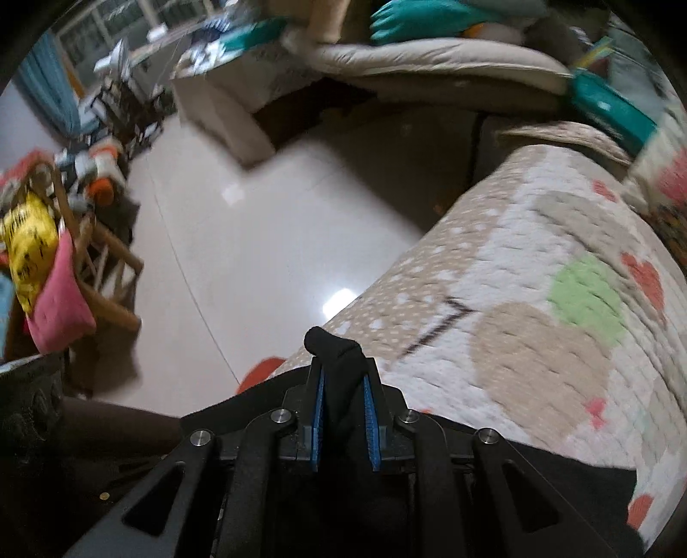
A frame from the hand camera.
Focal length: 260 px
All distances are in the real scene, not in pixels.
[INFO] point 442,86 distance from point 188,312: 30.6 inches
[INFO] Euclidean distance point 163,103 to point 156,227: 72.9 inches
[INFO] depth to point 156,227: 34.0 inches
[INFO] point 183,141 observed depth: 47.5 inches
